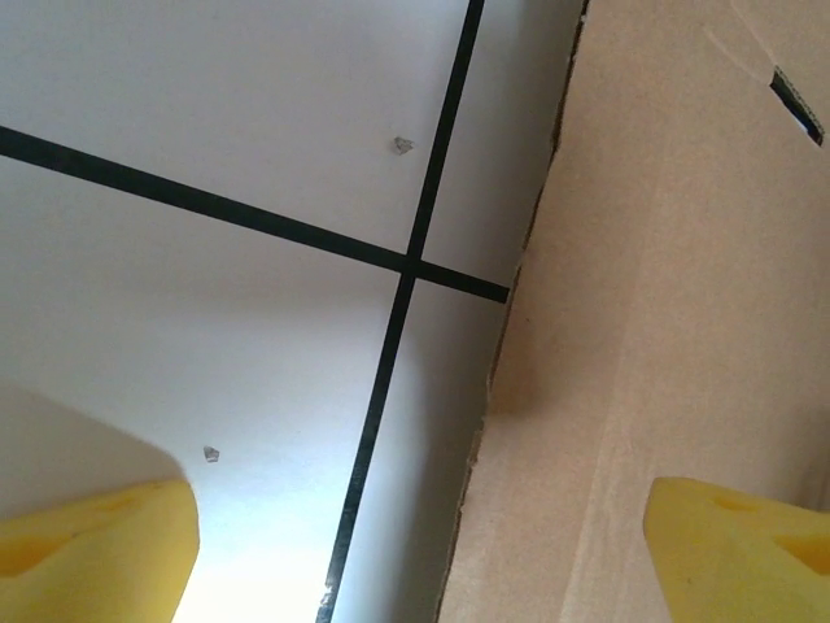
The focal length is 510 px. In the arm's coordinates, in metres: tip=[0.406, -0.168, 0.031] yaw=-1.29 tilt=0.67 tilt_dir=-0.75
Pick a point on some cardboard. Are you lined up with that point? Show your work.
Cardboard: at (667, 344)
Going straight down, the gripper lands at: (362, 460)
Error right in the image ≈ 0.110 m
Error up in the image ≈ 0.014 m
Image right, in the arm's axes = (cos(yaw), sin(yaw)) = (cos(-1.29), sin(-1.29)) = (0.277, -0.961)
Image up, in the arm's axes = (-sin(yaw), cos(yaw)) = (0.961, 0.277)
Move = error right × image right + error up × image up = 0.110 × (0.277, -0.961) + 0.014 × (0.961, 0.277) = (0.044, -0.102) m
Target = tip + move = (0.406, -0.168) + (0.044, -0.102) = (0.450, -0.270) m
Length of the move = √(0.044² + (-0.102)²) = 0.111 m
Lined up (within 0.02 m)? 0.111 ≥ 0.02, so no
